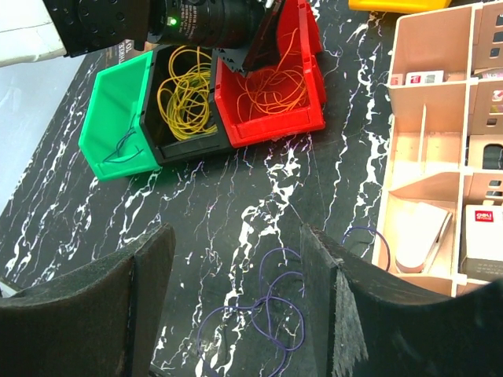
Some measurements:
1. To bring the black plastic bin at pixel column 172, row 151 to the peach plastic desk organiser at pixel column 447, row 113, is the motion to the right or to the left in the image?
right
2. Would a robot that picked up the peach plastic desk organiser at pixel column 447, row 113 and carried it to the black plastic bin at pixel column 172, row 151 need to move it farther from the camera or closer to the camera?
farther
